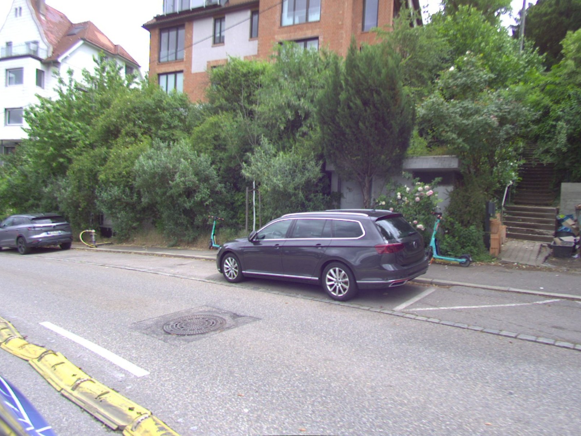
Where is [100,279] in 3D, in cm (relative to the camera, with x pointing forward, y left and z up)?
(912, 470, -148)

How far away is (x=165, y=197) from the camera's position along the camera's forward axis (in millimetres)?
13896

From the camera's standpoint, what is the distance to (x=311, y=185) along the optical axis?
1057cm

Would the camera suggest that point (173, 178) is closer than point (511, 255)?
No

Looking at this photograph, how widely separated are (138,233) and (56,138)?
683cm

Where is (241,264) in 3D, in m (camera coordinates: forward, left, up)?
(7.69, 1.02, -0.96)

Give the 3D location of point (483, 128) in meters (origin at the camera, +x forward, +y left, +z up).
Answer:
(7.93, -4.30, 1.95)

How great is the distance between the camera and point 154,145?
1469 centimetres

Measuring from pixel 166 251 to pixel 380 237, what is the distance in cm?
999

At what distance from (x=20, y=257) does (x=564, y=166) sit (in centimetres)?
2090

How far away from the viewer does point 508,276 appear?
6.85 meters

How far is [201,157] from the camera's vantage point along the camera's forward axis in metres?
14.2

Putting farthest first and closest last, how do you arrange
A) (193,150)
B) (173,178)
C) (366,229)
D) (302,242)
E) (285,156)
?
1. (193,150)
2. (173,178)
3. (285,156)
4. (302,242)
5. (366,229)

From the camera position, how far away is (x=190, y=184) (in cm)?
1290

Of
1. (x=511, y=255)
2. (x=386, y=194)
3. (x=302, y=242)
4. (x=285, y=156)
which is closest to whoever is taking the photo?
(x=302, y=242)

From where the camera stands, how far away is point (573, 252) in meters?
9.35

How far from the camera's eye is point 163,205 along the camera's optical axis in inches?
566

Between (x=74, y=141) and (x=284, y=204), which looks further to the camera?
(x=74, y=141)

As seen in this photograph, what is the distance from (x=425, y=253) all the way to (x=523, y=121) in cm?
529

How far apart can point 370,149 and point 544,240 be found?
613 centimetres

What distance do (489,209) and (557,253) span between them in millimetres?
1988

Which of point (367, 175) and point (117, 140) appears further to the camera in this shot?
point (117, 140)

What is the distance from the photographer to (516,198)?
14.9 m
